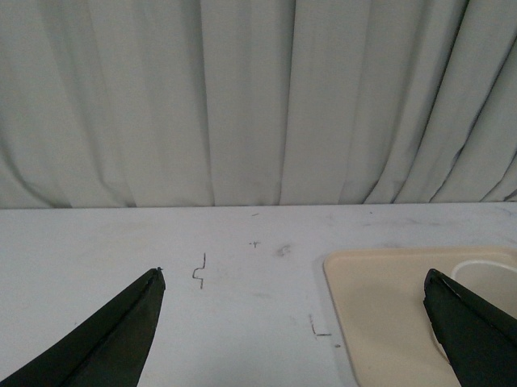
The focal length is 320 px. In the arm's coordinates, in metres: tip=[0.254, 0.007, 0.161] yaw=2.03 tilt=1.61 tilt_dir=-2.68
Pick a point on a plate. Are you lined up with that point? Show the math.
Plate: pixel (380, 298)
Going straight down, the gripper lands: below the image
Gap right in the image ≈ 0.152 m
Gap up in the image ≈ 0.222 m
Image right, in the arm's axes = (cos(yaw), sin(yaw)) = (cos(2.03), sin(2.03)) = (-0.443, 0.896)
Image up, in the arm's axes = (-sin(yaw), cos(yaw)) = (-0.896, -0.443)
Move = gap right × image right + gap up × image up = 0.152 × (-0.443, 0.896) + 0.222 × (-0.896, -0.443) = (-0.266, 0.038) m
Target = tip + move = (0.254, 0.007) + (-0.266, 0.038) = (-0.012, 0.045) m
Length of the move = √((-0.266)² + 0.038²) = 0.269 m
Lined up (within 0.02 m)? 0.269 ≥ 0.02, so no
